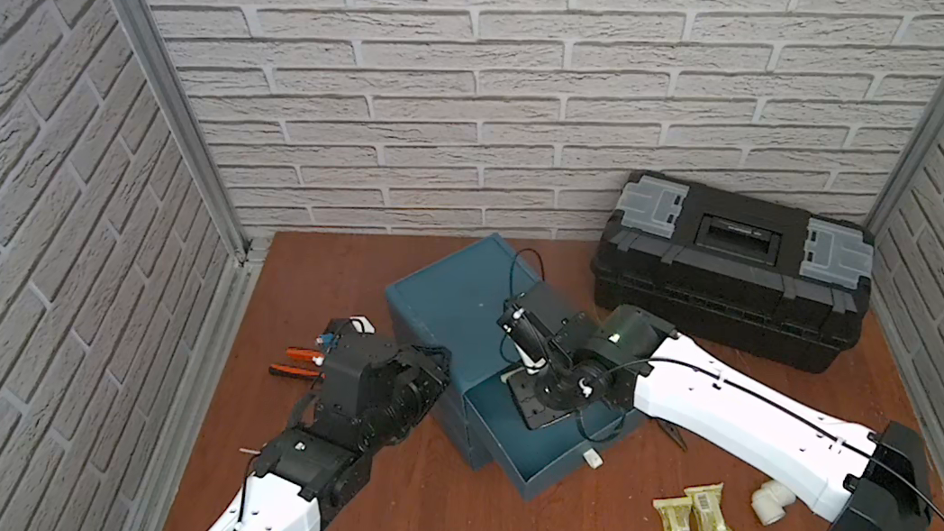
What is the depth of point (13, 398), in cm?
71.0
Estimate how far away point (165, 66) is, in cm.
96.9
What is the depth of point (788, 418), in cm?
50.4
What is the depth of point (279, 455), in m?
0.57
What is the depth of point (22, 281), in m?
0.72
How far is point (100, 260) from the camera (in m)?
0.86
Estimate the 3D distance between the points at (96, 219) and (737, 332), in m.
0.91
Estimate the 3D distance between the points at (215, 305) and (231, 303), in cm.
3.4
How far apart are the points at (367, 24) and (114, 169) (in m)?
0.40
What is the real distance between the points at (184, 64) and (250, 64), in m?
0.10
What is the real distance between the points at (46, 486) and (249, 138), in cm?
60.3
